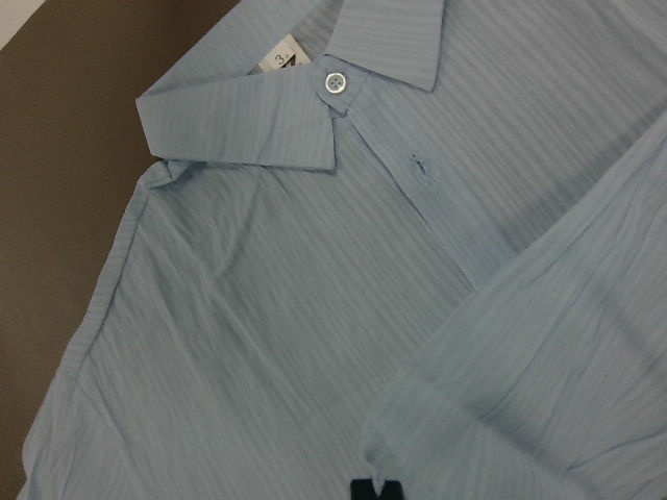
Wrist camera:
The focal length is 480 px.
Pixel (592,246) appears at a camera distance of 21.4 centimetres.
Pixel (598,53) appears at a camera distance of 22.6 centimetres.
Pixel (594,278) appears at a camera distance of 21.4 centimetres.
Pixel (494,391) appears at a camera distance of 21.6 centimetres.
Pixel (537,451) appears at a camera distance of 21.8 centimetres.
